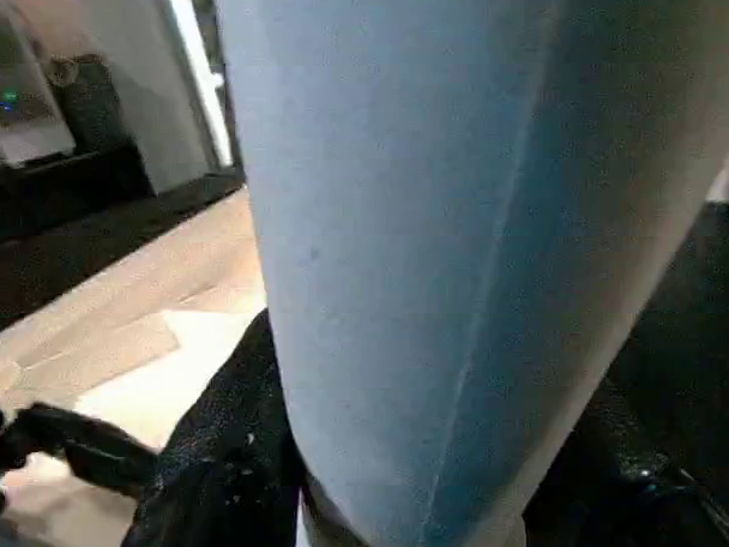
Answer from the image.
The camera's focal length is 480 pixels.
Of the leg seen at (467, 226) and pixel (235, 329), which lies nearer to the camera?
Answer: It's the leg seen at (467, 226).
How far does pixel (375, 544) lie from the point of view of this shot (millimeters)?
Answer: I'd say 75mm.
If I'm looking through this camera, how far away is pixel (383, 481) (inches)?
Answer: Estimated at 2.6in.
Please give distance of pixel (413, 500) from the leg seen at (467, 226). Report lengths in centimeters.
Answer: ~4.5cm
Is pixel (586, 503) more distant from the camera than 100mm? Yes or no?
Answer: no
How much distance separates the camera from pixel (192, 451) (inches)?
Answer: Pixel (192, 451) sits about 2.6in away.
